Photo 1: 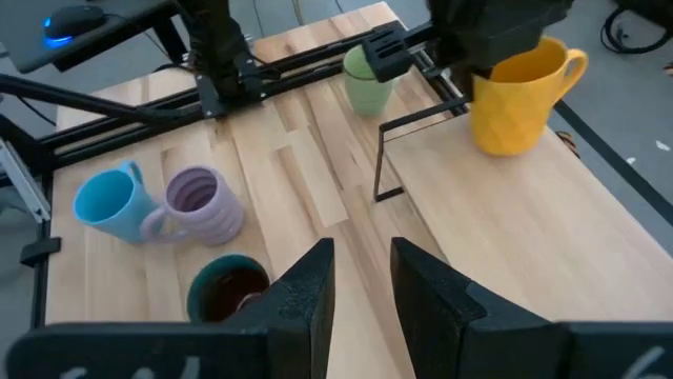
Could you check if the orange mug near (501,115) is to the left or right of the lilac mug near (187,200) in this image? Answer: right
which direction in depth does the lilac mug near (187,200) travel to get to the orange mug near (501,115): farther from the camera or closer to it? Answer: closer
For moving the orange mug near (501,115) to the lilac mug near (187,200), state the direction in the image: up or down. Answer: down
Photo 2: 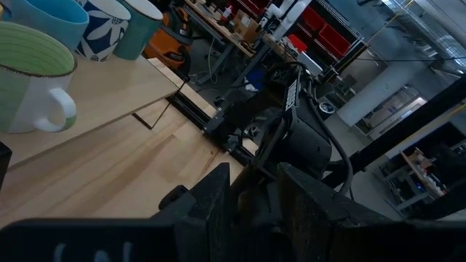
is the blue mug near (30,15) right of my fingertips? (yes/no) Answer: No.
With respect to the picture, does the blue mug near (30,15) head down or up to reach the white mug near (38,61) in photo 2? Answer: down
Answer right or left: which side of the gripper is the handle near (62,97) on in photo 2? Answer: left
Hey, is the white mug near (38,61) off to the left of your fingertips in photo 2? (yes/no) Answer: Yes.
